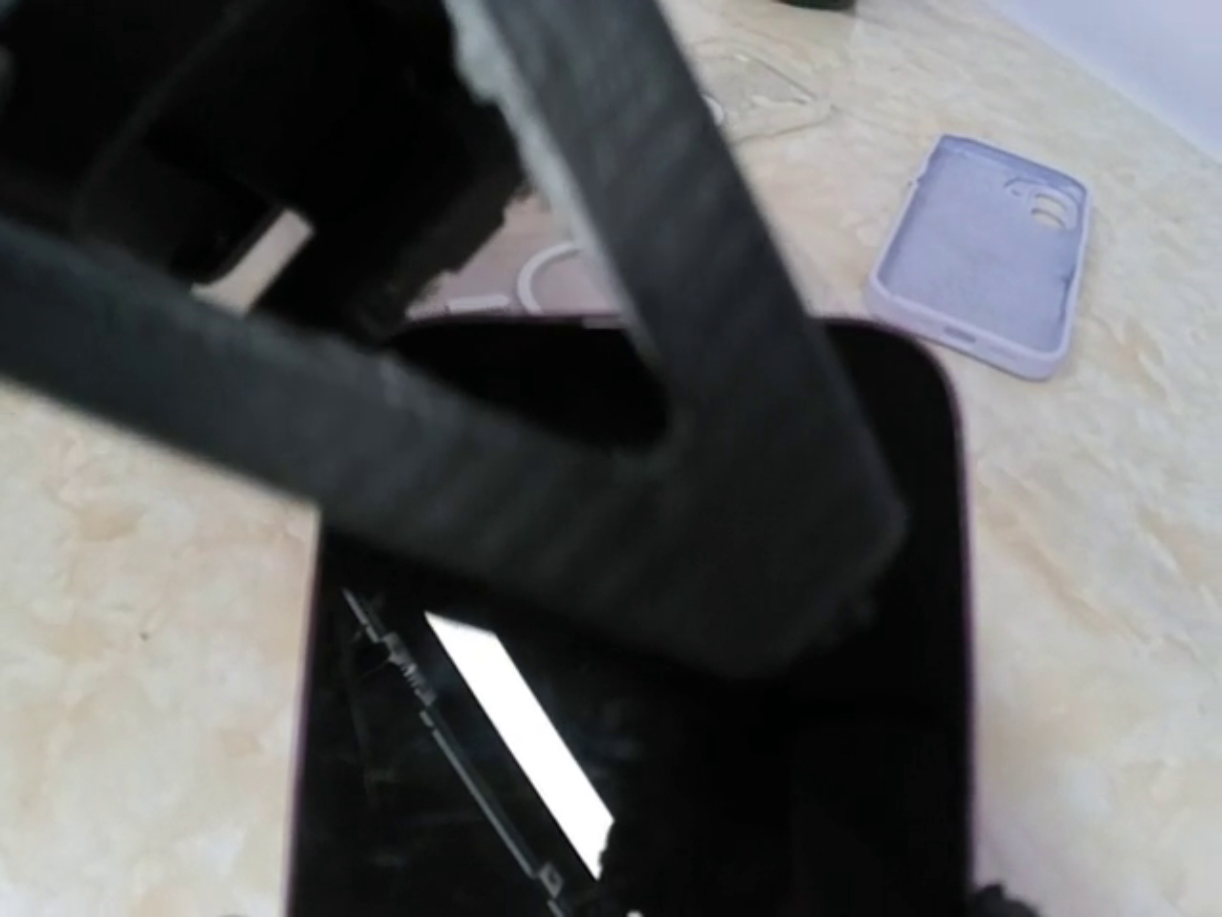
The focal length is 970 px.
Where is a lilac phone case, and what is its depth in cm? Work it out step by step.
Pixel: (978, 272)
Endpoints: (900, 217), (1077, 289)
Span in pixels = √((1077 − 900)² + (289 − 217)²) = 191 px
Actual span ≈ 7.6 cm
Depth = focal length × actual span / span in pixels = 970 × 7.6 / 191 = 38.6 cm
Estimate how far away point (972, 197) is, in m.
0.397
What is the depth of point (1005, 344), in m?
0.319
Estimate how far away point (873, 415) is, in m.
0.103
